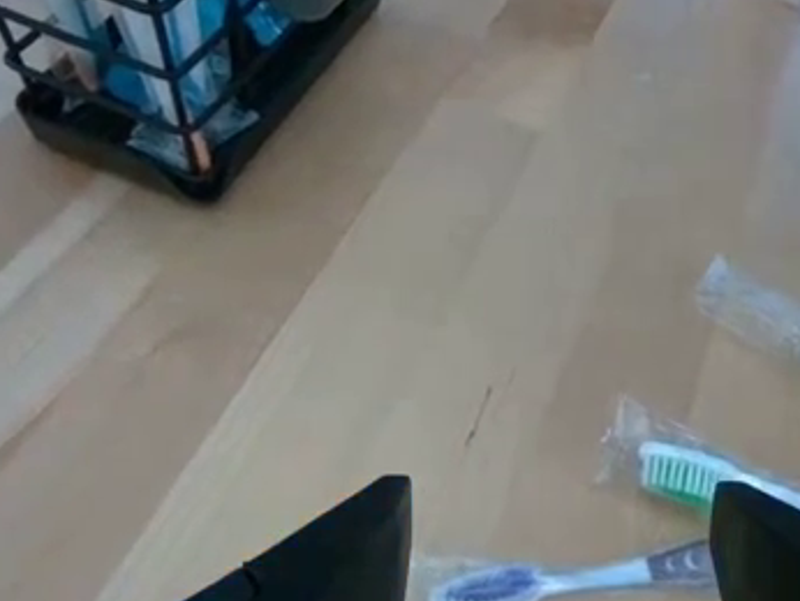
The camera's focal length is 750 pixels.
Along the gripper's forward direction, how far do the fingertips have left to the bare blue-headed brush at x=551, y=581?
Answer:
3.5 inches
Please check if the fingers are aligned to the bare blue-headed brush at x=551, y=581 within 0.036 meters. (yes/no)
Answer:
no
